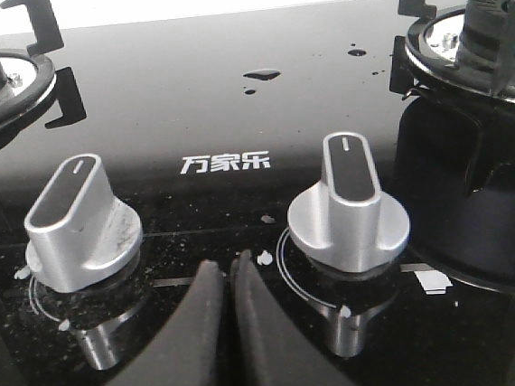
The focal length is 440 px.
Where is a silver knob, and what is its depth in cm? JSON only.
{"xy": [84, 232], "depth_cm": 14.8}
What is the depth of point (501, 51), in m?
0.227
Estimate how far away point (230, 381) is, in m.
0.080
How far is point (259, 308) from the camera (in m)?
0.079
